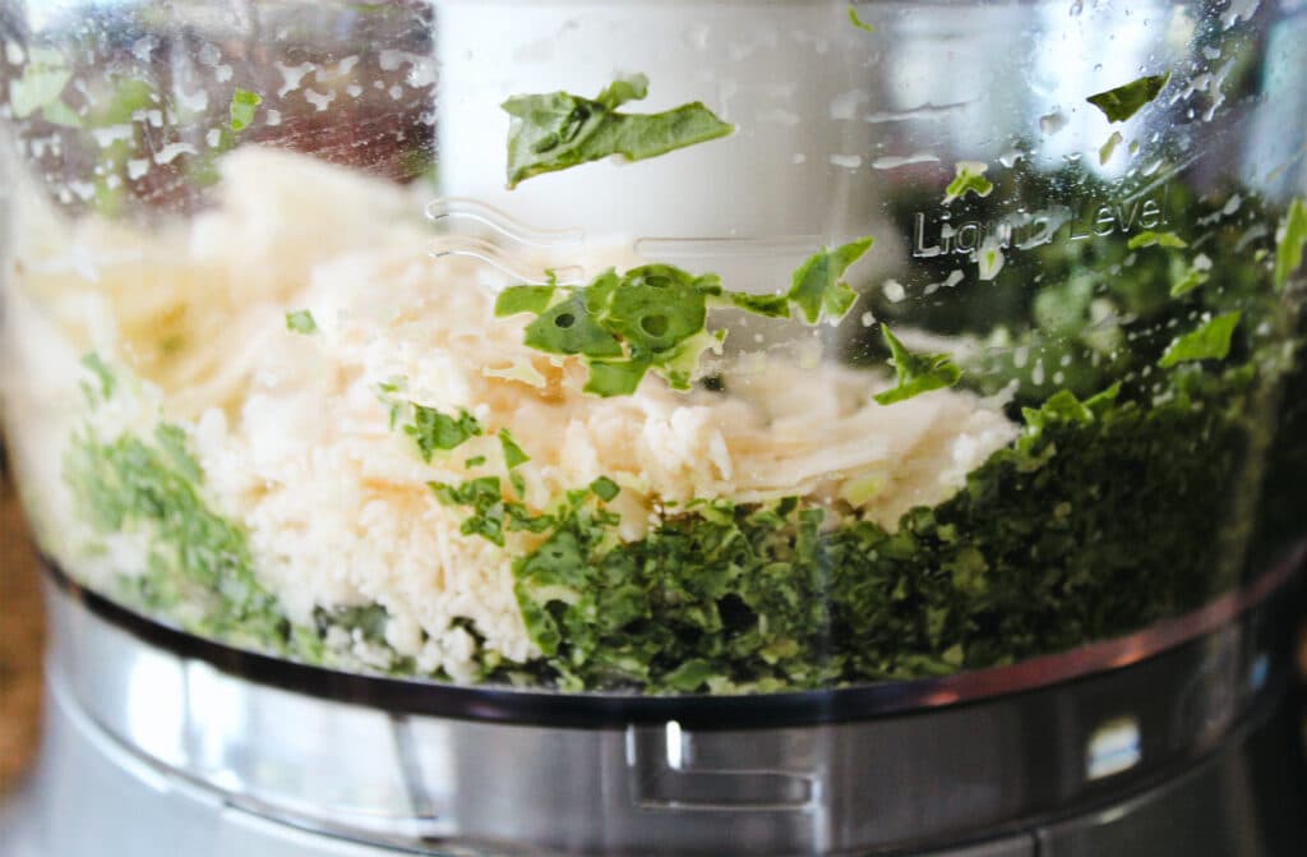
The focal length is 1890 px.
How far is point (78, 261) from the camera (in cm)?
31.5
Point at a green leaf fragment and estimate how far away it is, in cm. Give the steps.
Pixel: (599, 129)
Edges: (509, 136), (729, 124)
Size in pixels = √((729 - 509)² + (136 - 124)²) = 220 px
Real size ≈ 3.1 cm
Distance from the camera = focal length · real size / size in pixels = 1890 · 3.1 / 220 = 26.6 cm
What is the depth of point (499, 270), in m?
0.275
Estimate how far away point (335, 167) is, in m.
0.282
